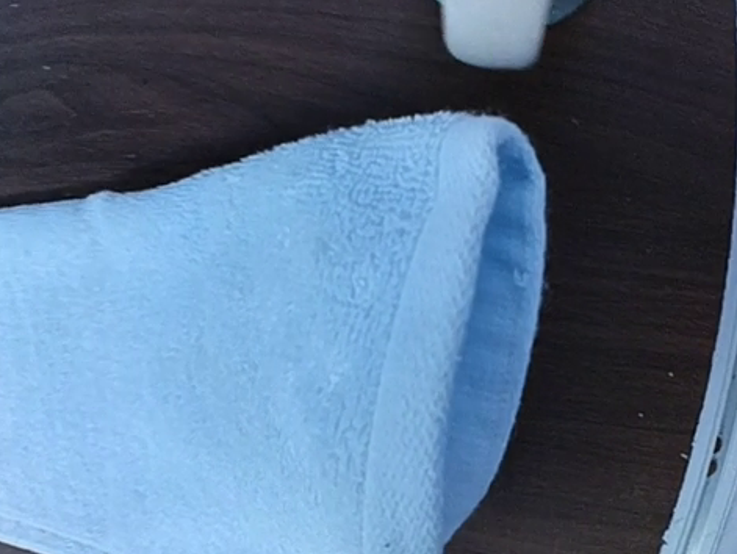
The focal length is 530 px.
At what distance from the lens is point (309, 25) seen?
7.69 inches

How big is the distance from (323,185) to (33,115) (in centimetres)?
16.9

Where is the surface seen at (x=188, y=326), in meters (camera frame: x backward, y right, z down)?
(-0.192, -0.068, 0.018)

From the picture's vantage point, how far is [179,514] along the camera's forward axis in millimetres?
196

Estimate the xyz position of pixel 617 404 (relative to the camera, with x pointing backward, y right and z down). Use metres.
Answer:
(-0.176, 0.091, 0.046)

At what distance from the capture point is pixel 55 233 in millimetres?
205

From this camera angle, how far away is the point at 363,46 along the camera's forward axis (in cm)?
19.2

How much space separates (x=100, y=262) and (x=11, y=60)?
13.8 centimetres

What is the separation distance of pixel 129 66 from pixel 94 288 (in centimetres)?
9.9

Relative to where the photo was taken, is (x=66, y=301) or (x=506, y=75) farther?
(x=66, y=301)

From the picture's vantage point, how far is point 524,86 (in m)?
0.182

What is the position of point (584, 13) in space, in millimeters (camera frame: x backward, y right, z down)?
(-178, 82, -104)

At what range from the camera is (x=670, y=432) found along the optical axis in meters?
0.172

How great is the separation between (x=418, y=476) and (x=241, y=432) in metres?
0.118

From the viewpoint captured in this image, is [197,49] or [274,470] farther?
[197,49]

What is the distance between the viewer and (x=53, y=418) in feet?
0.688

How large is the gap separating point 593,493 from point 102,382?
20.3cm

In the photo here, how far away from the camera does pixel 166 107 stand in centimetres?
20.5

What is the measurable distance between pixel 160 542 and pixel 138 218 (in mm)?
137

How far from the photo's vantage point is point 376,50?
191 mm

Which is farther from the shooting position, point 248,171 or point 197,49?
point 197,49
